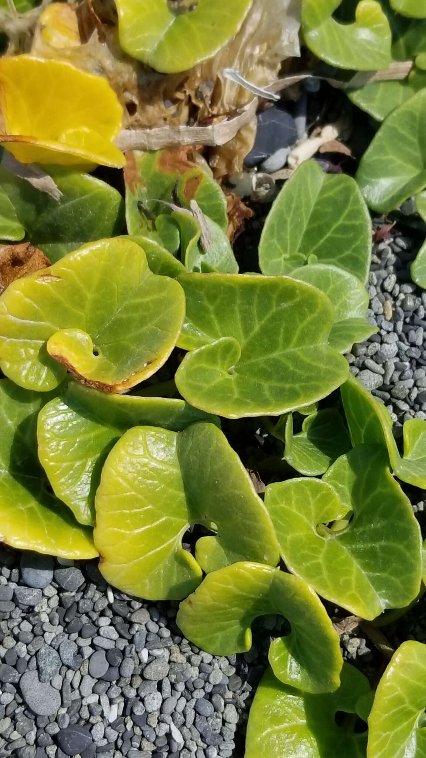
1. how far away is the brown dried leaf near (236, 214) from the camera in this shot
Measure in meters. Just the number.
0.255
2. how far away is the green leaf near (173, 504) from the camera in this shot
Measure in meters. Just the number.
0.212
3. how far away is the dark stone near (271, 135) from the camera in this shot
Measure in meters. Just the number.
0.265
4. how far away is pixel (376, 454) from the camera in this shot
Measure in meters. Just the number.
0.220
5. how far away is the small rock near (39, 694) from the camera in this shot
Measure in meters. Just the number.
0.216
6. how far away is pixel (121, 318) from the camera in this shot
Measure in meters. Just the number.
0.215
